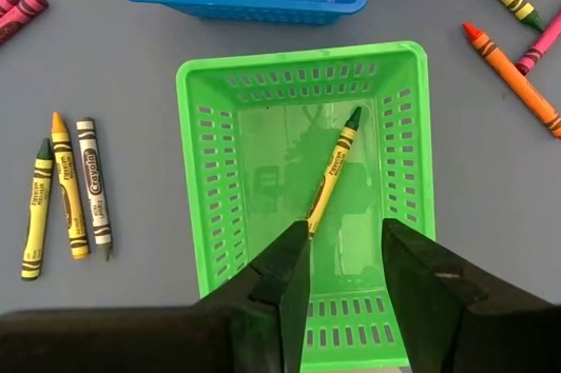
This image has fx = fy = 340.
The side-to-side move that centers the gripper on the green tray near (213, 183) is 6.1 cm left.
